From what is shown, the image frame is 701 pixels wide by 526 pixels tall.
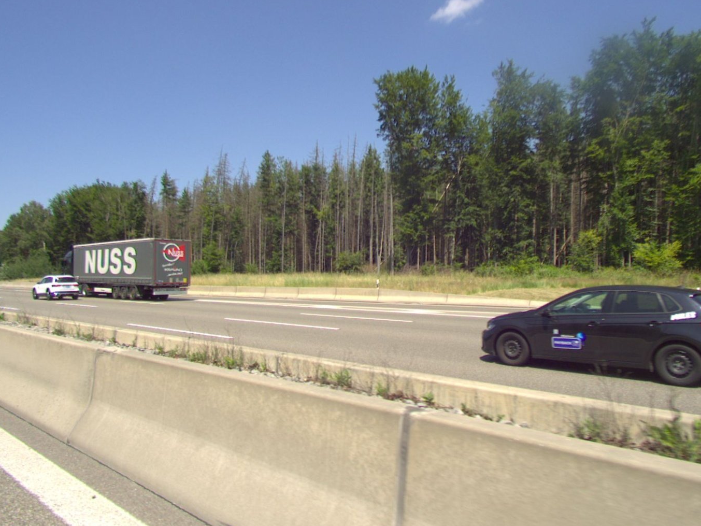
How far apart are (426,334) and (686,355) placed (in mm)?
7466

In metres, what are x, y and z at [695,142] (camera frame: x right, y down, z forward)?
(31.86, -10.80, 47.12)

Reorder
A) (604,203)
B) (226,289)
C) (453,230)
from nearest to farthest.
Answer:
(226,289)
(604,203)
(453,230)

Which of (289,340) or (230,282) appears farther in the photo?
(230,282)

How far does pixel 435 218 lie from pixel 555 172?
1471 cm

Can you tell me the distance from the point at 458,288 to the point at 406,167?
31033 millimetres

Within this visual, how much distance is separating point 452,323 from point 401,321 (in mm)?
2131

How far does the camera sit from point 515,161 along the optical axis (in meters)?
57.2

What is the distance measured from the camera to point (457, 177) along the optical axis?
71.2 m

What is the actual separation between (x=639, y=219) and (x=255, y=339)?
171ft

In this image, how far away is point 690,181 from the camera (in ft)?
153

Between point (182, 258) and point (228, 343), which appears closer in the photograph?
point (228, 343)

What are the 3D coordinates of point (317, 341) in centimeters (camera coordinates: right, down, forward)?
(-84, 191, 1301)

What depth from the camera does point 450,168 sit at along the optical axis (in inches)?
2798

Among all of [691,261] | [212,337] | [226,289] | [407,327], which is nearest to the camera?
[212,337]

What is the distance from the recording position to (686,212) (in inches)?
1870

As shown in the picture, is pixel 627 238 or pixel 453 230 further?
pixel 453 230

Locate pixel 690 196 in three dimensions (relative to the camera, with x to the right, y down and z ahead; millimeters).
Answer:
(31273, -5935, 46837)

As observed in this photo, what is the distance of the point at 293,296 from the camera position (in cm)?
3771

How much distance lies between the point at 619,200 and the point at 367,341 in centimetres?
4645

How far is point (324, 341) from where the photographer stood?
12821 mm

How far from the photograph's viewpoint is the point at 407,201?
6465 cm

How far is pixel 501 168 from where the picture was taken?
56610 mm
